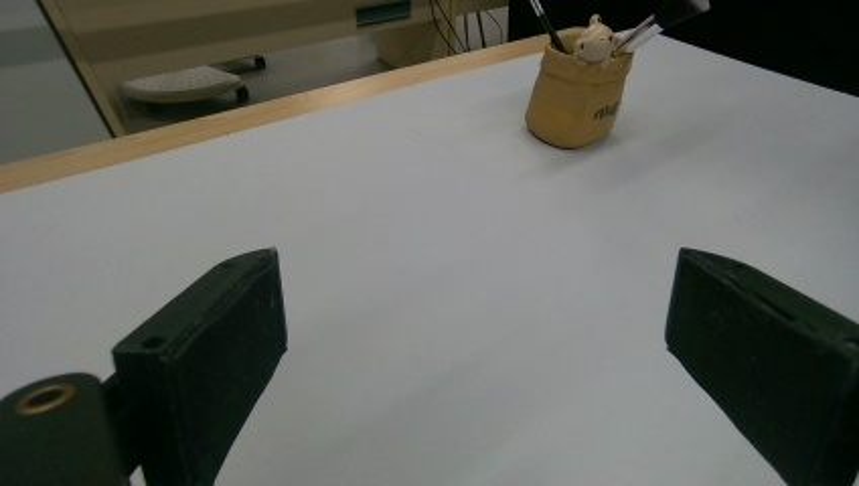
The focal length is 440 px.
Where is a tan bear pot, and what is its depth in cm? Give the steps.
Location: (574, 106)
Edge pixels: (535, 82), (618, 107)
Span in the image = sqrt((618 - 535)**2 + (107 - 82)**2) = 87 px
Real span ~ 7.5 cm
Depth = focal length * real span / span in the image = 440 * 7.5 / 87 = 37.9 cm
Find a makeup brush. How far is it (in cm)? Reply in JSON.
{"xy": [548, 23], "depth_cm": 37.4}
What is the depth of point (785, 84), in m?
0.502
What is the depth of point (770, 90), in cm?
48.9
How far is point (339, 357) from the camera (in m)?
0.235
